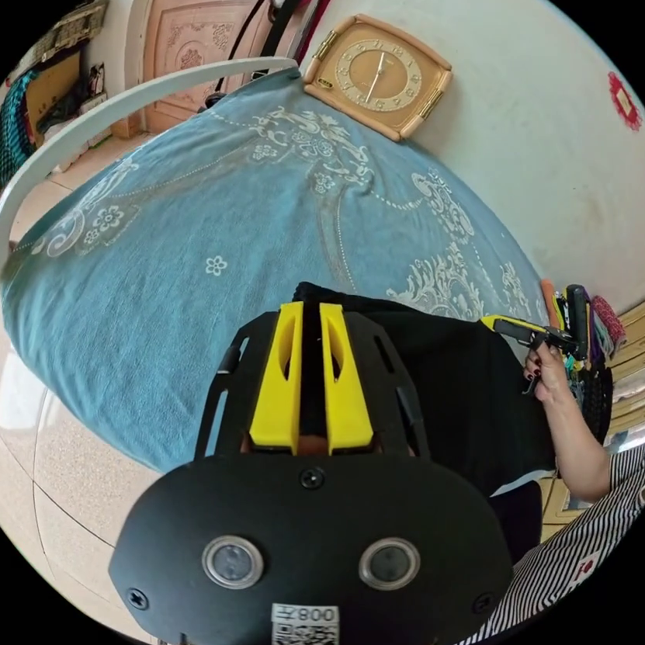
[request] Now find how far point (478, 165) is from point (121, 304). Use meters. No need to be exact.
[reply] Best guess: 1.33 m.
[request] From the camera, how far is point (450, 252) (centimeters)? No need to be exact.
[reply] The depth is 51 cm.
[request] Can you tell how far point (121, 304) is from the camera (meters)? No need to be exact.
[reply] Roughly 0.19 m from the viewpoint.
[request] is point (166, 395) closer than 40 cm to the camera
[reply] yes
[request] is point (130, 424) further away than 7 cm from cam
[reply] yes
